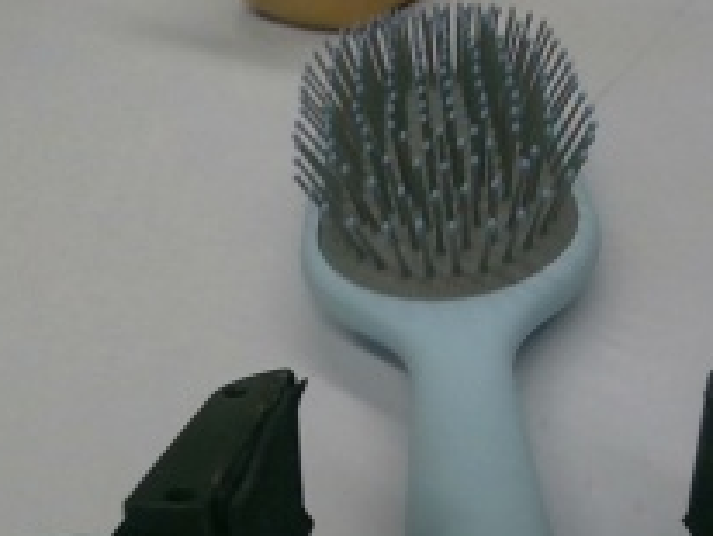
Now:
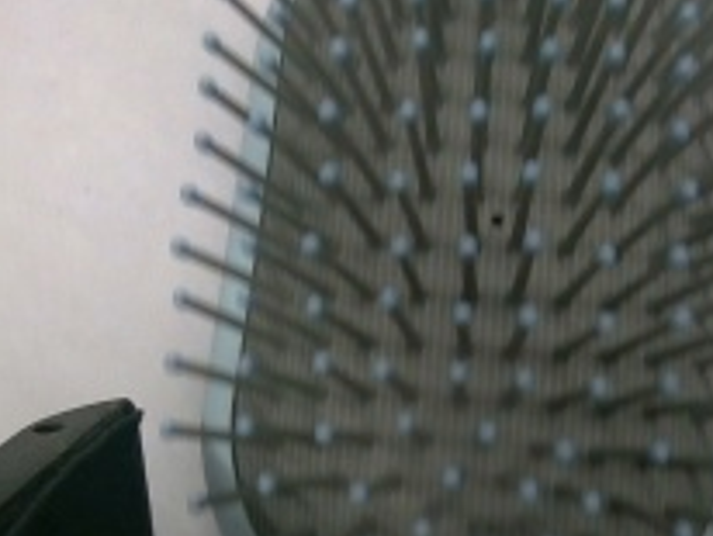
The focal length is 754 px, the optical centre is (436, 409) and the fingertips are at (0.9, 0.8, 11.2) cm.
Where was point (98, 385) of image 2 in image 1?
[257, 356]
